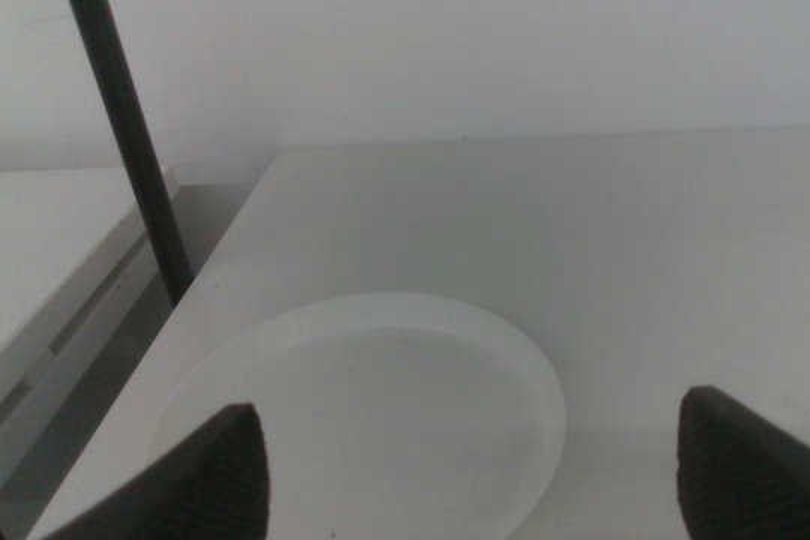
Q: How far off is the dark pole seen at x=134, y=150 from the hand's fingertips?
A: Approx. 0.359 meters.
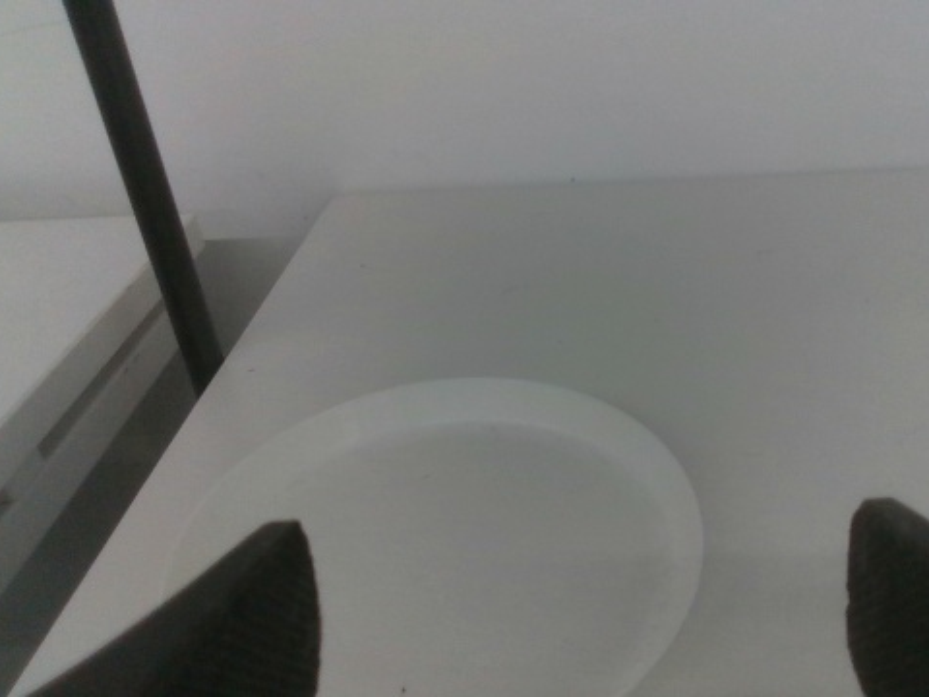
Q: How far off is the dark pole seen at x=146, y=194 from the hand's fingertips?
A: Approx. 0.359 meters.
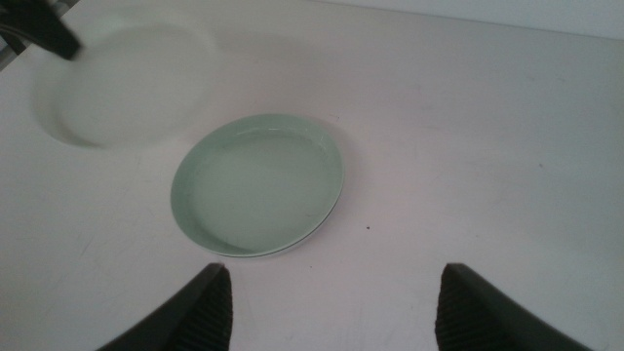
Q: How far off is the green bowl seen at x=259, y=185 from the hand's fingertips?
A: Approx. 0.372 meters.
